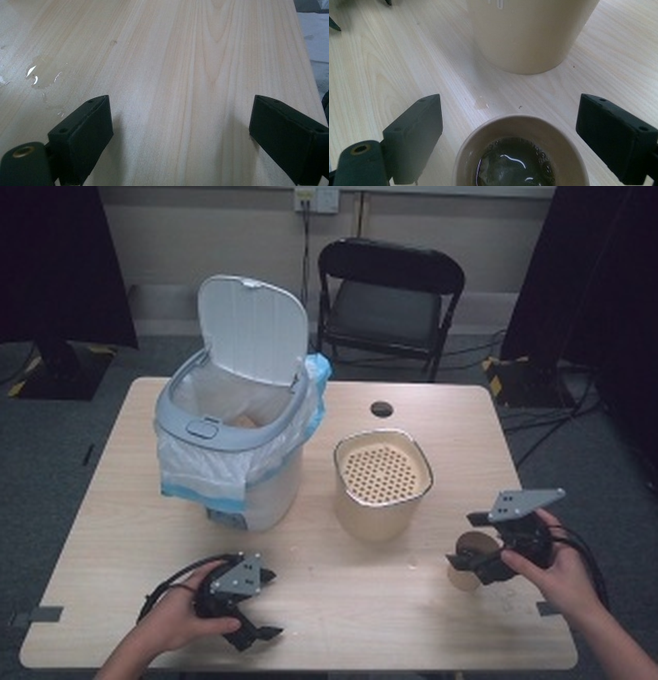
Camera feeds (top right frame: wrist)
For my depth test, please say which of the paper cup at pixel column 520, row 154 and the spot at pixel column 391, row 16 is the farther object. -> The spot at pixel column 391, row 16
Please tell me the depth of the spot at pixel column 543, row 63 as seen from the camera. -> 207 millimetres
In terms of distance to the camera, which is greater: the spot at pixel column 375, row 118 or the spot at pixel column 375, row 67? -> The spot at pixel column 375, row 67
